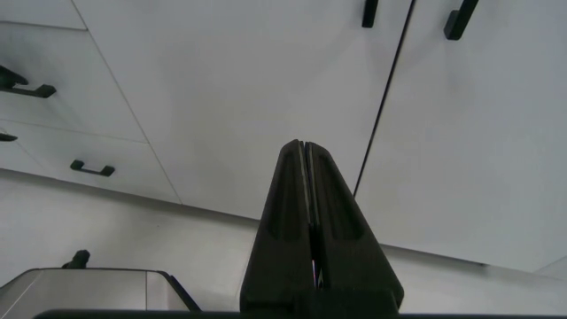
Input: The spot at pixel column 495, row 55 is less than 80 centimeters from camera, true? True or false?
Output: True
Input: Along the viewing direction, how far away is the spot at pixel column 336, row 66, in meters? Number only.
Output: 0.375
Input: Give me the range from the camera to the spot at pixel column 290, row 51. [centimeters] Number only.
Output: 36.9
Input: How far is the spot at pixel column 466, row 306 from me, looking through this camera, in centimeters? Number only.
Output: 70.1
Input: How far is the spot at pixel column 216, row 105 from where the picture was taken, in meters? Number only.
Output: 0.461
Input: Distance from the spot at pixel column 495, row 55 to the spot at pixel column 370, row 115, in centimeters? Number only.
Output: 15.9
